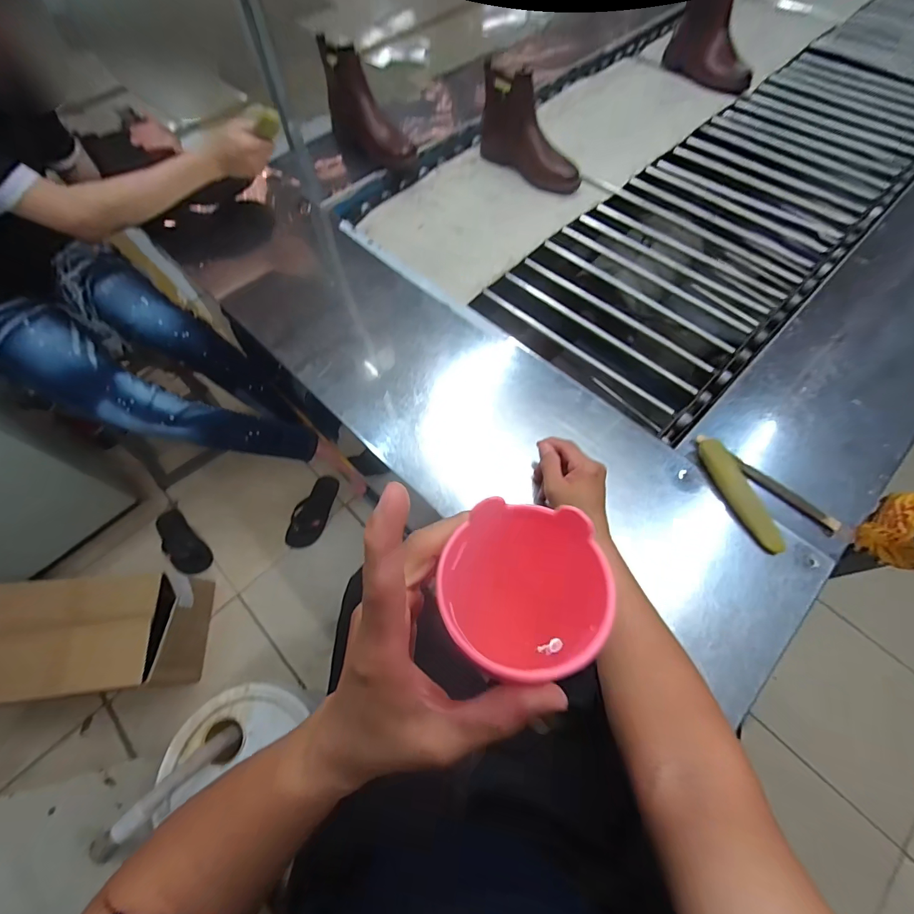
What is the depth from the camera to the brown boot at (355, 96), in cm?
90.8
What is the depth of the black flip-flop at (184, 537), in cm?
129.8
